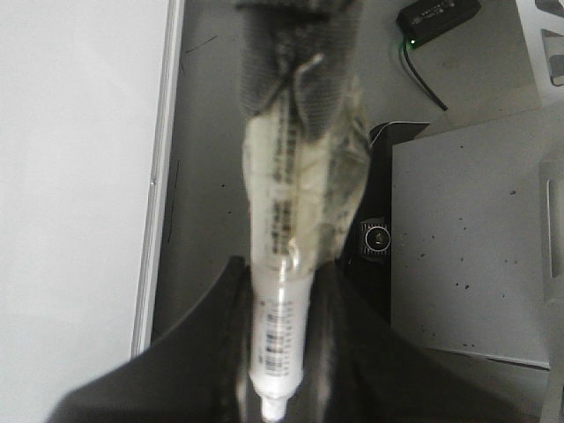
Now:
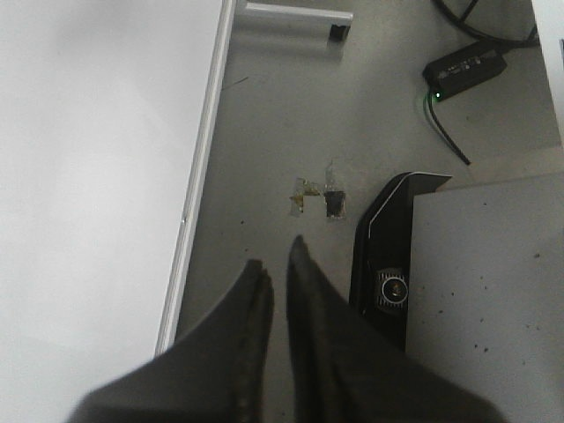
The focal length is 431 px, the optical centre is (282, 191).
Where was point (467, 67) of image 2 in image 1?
[441, 10]
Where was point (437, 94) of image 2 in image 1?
[412, 41]
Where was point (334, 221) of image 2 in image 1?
hidden
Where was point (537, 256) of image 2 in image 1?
[513, 193]
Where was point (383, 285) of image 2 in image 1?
[366, 235]
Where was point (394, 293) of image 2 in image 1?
[377, 242]
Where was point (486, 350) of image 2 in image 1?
[466, 287]
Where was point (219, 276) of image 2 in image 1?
[205, 240]
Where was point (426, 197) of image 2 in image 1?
[405, 145]
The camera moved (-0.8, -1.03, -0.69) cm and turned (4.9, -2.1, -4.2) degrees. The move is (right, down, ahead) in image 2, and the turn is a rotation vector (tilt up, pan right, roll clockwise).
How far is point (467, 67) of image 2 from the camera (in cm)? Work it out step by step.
Match in image 1: (441, 10)
Lens distortion: small
With the camera's turn undone = (441, 10) rotated by (-4.9, 2.1, 4.2) degrees = (465, 62)
Parallax in y = 62 − 67 = -5 px, too small to triangulate
Estimated depth ≈ 109.4 cm
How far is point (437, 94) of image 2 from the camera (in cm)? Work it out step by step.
Match in image 1: (412, 41)
Lens distortion: small
With the camera's turn undone = (412, 41) rotated by (-4.9, 2.1, 4.2) degrees = (435, 90)
Parallax in y = 90 − 94 = -4 px, too small to triangulate
Estimated depth ≈ 110.3 cm
